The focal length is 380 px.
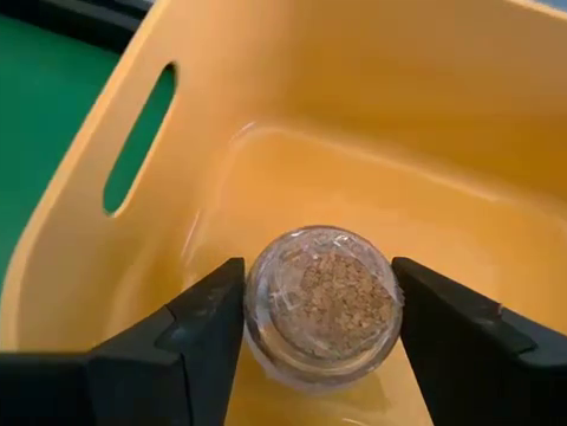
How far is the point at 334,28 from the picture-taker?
0.13 m

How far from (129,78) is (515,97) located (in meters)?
0.13

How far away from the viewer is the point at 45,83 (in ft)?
0.57

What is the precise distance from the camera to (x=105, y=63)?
0.18 m

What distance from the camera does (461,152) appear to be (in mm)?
163

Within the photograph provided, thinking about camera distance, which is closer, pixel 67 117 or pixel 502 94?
pixel 502 94

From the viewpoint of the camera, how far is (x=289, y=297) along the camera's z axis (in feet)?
0.29

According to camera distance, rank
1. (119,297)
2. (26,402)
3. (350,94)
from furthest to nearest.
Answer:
(350,94)
(119,297)
(26,402)

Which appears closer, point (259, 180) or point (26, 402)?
point (26, 402)

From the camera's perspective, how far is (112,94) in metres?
0.09

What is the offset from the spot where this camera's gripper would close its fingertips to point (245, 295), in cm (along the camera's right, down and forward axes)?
(-2.0, 0.2, -1.5)

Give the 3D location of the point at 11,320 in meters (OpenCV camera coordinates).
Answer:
(-0.050, 0.020, 0.069)

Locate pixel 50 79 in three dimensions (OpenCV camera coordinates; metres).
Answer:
(-0.108, -0.061, 0.176)

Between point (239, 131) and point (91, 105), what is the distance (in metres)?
0.07

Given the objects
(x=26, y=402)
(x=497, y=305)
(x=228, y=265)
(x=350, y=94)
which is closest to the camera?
(x=26, y=402)

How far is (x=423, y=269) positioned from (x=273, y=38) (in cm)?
9.8

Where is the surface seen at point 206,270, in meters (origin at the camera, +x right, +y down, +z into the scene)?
(-0.030, 0.022, 0.148)

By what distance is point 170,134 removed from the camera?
0.12 metres

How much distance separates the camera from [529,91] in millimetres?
137

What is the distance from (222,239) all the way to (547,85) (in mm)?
132

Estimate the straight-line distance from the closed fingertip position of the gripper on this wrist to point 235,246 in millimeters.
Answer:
53

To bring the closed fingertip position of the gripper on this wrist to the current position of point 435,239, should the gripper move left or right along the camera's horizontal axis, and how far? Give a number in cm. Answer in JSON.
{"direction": "right", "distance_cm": 5.4}

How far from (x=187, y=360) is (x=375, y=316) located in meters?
0.05

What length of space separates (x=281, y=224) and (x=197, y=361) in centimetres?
9.8

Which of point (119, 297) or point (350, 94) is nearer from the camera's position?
point (119, 297)

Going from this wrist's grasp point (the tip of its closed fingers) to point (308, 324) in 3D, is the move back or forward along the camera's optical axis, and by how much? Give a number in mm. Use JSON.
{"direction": "back", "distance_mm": 22}

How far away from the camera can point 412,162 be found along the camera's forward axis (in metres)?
0.17
